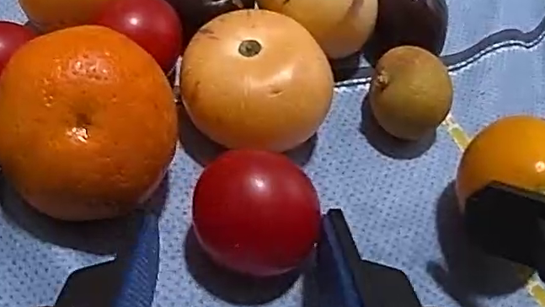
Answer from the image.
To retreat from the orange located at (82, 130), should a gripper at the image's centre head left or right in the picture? Right
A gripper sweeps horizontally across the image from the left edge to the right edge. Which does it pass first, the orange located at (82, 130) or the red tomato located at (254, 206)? The orange
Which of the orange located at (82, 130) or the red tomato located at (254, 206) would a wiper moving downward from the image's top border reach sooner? The orange
